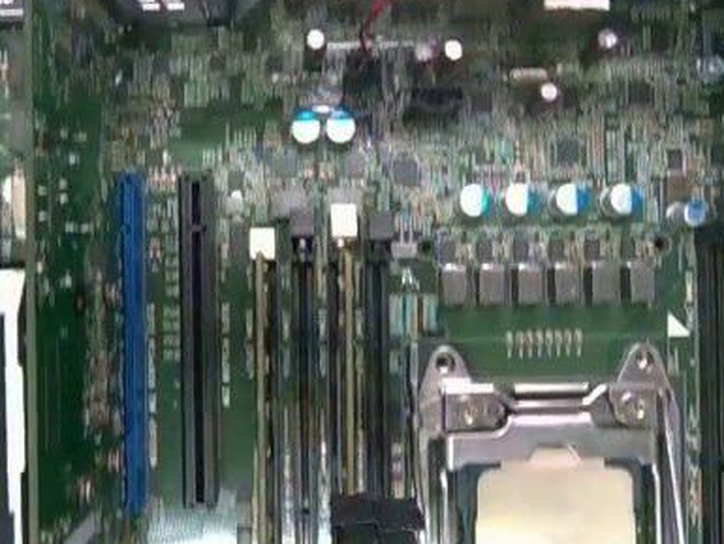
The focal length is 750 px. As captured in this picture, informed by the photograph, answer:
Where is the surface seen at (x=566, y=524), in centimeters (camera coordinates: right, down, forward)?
(5.5, 6.8, 20.6)

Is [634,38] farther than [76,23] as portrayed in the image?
Yes

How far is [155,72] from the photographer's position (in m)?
0.204

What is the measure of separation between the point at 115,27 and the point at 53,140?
5.8cm

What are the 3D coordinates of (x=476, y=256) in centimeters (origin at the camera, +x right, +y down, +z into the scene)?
(3.2, -0.4, 21.0)

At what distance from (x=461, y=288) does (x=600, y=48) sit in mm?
75

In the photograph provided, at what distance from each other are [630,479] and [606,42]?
4.65 inches

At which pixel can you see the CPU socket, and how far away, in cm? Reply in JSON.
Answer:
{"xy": [553, 437], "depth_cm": 20.7}

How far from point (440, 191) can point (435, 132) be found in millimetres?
16

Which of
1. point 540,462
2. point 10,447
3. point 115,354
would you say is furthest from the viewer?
point 540,462

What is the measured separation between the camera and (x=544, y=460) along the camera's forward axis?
0.678ft

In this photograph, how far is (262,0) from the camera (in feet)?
0.676

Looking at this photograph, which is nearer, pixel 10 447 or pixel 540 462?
pixel 10 447

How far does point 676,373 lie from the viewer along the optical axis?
0.706ft

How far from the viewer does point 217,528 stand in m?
0.207

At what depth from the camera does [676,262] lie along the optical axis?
21.5 cm

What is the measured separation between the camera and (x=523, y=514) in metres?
0.206

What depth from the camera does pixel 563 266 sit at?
208 millimetres
